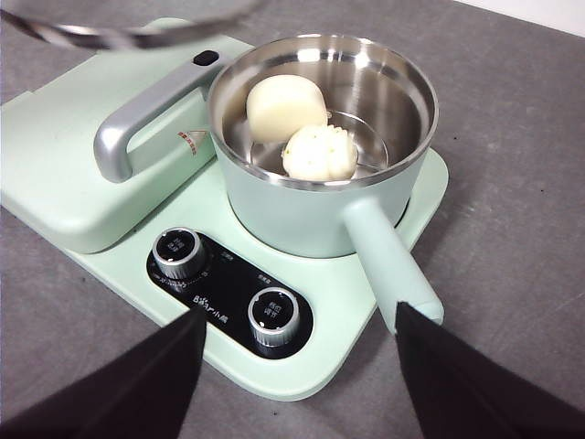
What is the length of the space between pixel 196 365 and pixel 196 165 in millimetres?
255

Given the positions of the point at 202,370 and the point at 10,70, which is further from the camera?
the point at 10,70

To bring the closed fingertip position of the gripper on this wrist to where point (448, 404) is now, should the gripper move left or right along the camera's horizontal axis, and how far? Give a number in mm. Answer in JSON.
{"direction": "right", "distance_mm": 30}

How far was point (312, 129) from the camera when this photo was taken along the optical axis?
0.969 ft

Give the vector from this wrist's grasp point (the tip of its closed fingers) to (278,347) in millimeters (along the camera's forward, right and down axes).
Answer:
(142, -15, 53)

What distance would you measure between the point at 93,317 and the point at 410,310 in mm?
303

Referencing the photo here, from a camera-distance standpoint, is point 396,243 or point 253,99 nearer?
point 396,243

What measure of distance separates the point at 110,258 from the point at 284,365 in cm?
15.2

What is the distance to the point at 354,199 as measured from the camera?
9.85 inches

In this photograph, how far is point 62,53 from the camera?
1.843ft

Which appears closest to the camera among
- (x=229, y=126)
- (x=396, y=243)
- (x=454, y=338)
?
(x=454, y=338)

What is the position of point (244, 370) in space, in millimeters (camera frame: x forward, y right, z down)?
(259, -35, 96)

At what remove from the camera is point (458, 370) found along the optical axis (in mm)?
82

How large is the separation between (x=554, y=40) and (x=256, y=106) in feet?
1.61

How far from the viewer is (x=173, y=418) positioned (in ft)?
0.32

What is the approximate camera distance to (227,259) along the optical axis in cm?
30.4

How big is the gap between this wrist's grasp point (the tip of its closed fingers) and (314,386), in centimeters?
15.1

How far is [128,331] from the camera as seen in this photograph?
32.9cm

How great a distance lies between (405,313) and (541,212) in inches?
13.90

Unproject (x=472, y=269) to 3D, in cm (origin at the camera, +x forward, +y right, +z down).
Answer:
(36.3, 15.1, 4.5)

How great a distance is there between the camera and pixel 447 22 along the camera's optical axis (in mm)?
600

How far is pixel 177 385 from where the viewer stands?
100mm

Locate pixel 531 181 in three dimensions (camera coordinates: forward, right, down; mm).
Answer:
(421, 235, -37)

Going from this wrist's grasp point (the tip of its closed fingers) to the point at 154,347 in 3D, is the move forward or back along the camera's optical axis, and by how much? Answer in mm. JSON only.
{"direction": "back", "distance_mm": 30}

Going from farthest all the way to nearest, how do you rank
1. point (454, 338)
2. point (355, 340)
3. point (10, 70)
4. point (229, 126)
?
point (10, 70), point (229, 126), point (355, 340), point (454, 338)

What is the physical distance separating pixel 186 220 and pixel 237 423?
6.06 inches

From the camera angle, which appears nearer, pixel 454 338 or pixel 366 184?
pixel 454 338
